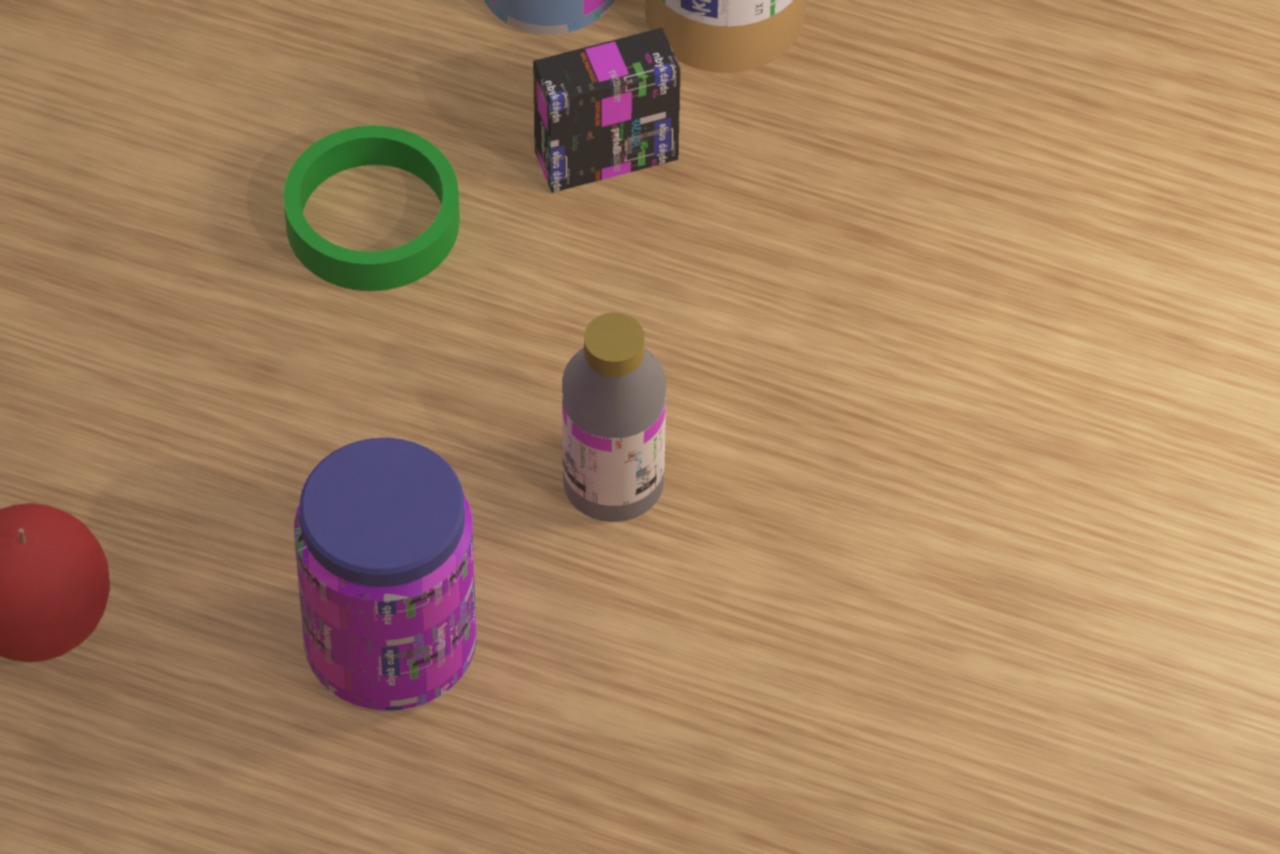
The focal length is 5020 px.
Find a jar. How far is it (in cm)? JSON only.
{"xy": [386, 574], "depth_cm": 239.7}
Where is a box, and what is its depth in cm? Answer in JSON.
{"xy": [606, 109], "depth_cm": 264.2}
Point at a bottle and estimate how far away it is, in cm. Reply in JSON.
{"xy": [613, 422], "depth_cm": 249.3}
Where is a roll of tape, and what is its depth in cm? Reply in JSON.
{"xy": [367, 153], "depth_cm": 268.7}
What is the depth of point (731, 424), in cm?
260.0
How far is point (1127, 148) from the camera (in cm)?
270.6
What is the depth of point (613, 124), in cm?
265.4
